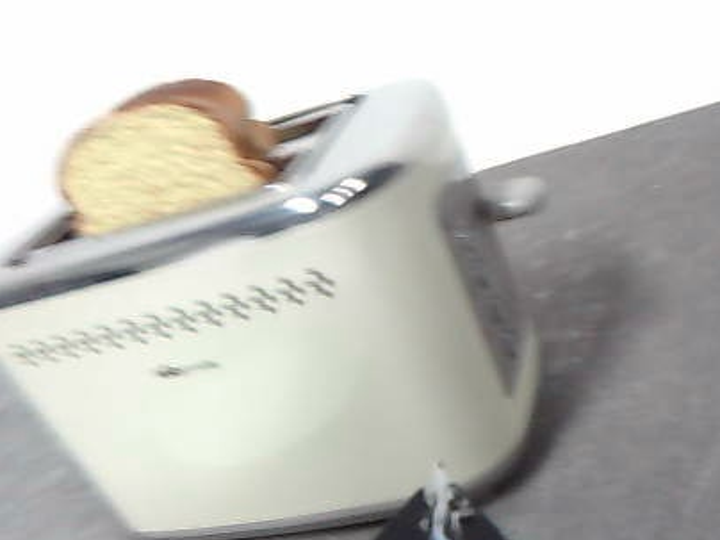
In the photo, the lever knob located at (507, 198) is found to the right of the gripper.
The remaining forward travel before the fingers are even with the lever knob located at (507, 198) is 28.0 centimeters.
